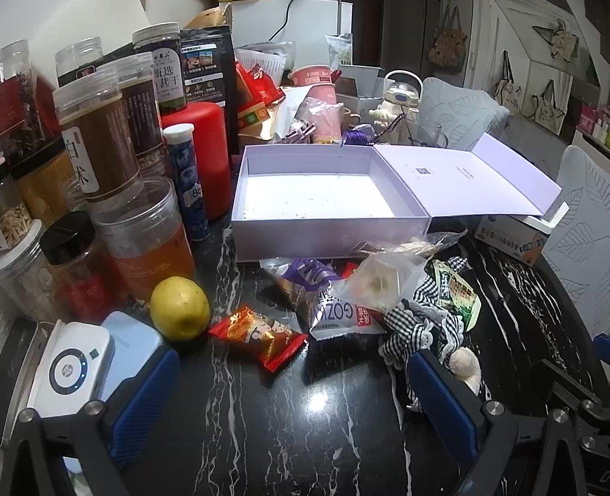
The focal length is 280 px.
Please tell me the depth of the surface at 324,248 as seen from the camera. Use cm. approximately 30.7 cm
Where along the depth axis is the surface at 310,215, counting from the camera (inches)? approximately 14.9 in
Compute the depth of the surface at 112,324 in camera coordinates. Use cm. approximately 19.9 cm
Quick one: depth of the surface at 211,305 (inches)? approximately 10.3 in
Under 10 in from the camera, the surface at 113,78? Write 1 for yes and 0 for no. 1
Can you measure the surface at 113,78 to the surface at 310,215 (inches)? approximately 11.6 in
